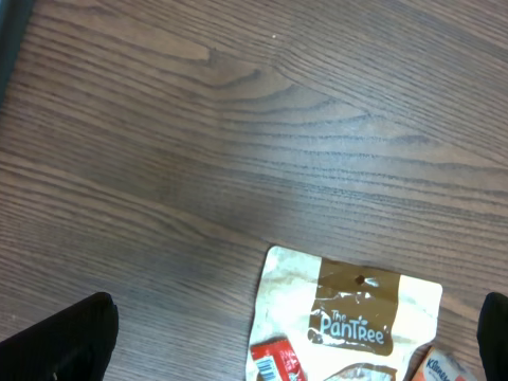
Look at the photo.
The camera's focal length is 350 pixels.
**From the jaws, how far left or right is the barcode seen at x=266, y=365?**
Left by 20 mm.

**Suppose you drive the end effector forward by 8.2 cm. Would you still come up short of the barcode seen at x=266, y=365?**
Yes.

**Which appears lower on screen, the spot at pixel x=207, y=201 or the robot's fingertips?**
The robot's fingertips.

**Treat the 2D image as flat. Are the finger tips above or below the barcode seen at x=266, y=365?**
Above.

